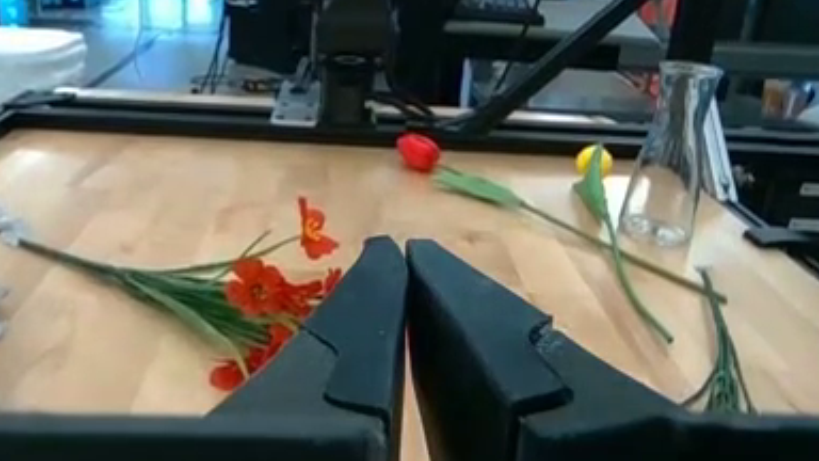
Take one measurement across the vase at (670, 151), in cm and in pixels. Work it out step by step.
Physical size ~ 4.8 cm
Opposite edges: (644, 145), (704, 160)
Size in the image = sqrt((704 - 644)**2 + (160 - 145)**2) = 62 px
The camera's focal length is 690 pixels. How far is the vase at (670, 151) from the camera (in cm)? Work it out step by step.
Distance = focal length * physical size / size in the image = 690 * 4.8 / 62 = 53.4 cm
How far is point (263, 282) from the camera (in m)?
0.377
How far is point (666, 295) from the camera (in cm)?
47.8
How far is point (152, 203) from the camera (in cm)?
58.6
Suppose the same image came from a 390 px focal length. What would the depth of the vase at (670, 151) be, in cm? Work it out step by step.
Distance = focal length * physical size / size in the image = 390 * 4.8 / 62 = 30.2 cm
